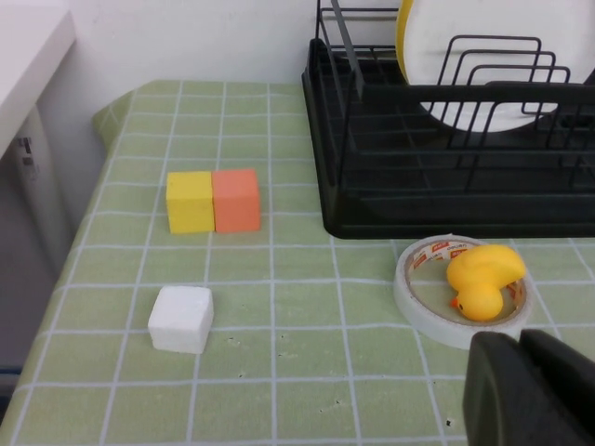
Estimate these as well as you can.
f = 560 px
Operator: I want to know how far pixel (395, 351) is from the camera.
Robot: 382 mm
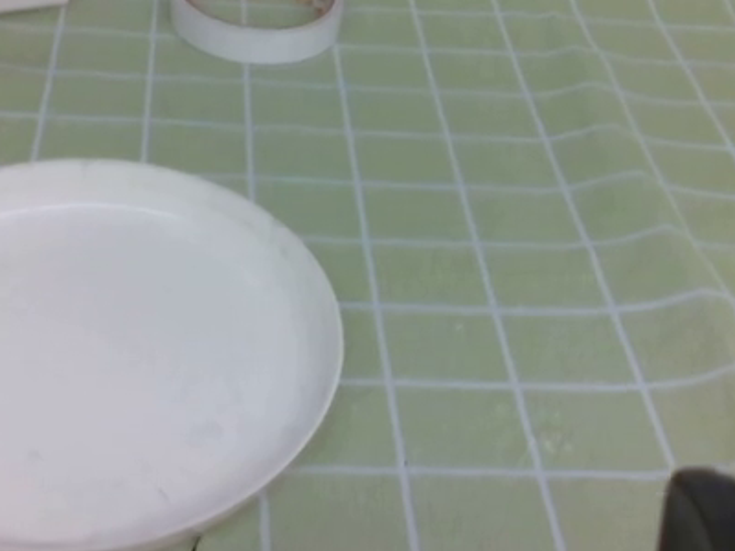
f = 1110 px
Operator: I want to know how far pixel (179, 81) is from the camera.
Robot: 562 mm
